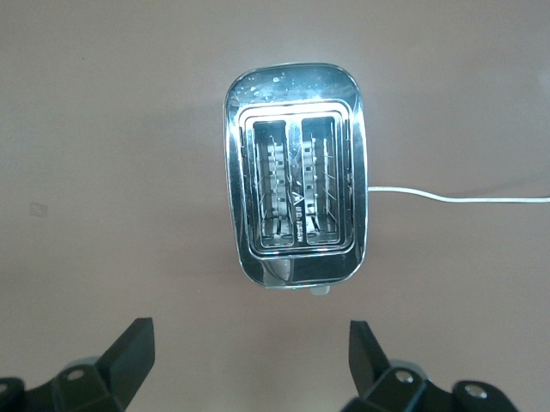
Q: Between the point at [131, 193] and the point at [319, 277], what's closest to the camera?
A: point at [319, 277]
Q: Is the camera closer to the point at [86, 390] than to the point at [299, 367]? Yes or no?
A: Yes
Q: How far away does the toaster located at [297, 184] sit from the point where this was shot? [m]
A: 0.369
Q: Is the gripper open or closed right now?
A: The gripper is open, with its two fingers spread wide apart.
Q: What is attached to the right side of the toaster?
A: A white cord
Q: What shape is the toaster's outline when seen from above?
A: A rounded rectangle
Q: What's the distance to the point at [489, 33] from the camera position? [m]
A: 0.507
